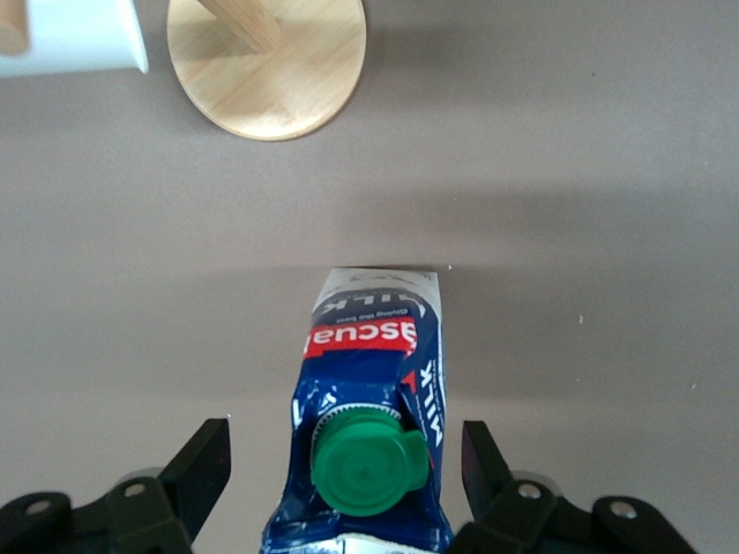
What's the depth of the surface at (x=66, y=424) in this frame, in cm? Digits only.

36.3

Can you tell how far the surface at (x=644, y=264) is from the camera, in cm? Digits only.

30.7

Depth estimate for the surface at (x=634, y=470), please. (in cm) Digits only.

34.5

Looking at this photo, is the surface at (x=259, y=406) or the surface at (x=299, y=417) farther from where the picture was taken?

surface at (x=259, y=406)

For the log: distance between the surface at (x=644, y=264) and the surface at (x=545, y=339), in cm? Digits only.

8.4

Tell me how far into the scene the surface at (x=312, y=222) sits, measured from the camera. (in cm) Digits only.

31.3

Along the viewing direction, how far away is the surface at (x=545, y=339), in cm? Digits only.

32.4

